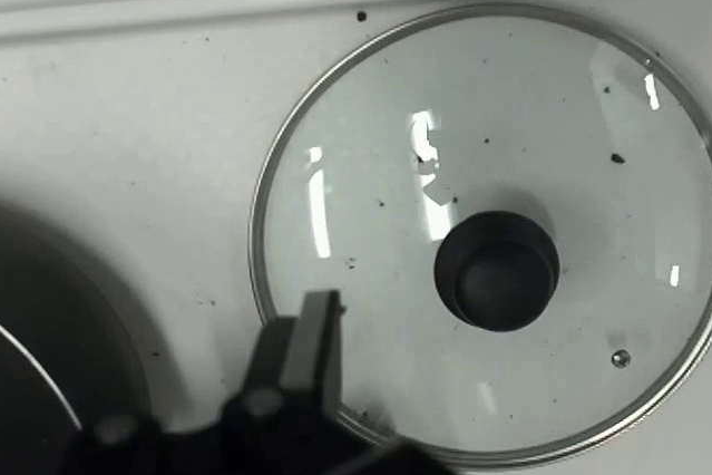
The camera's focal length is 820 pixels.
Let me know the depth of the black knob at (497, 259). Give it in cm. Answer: Roughly 37.0cm.
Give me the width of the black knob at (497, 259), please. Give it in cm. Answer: 5.7cm
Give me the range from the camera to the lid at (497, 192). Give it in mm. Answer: Roughly 413mm.
